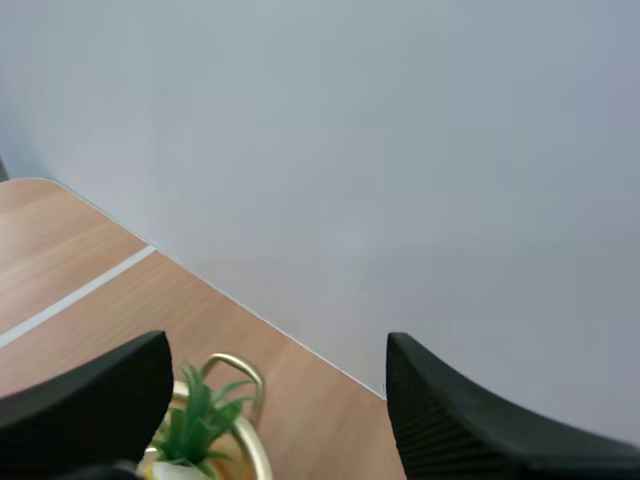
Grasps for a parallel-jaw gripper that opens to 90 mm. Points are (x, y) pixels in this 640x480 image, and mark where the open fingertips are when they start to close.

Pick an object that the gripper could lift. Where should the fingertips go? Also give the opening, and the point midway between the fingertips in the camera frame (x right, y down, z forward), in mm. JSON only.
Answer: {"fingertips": [[210, 349], [251, 395]], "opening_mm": 52, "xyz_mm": [-74, 102, 310]}

